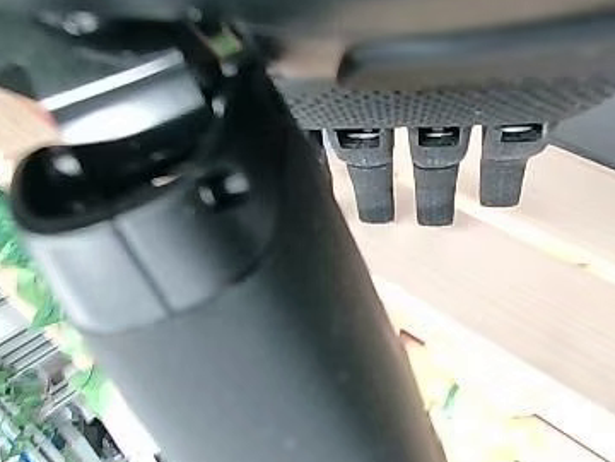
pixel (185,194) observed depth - 5.3 centimeters
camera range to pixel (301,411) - 6.5 centimeters
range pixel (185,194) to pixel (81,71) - 1.7 centimeters
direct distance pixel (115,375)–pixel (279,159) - 3.3 centimeters
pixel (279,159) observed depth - 6.1 centimeters
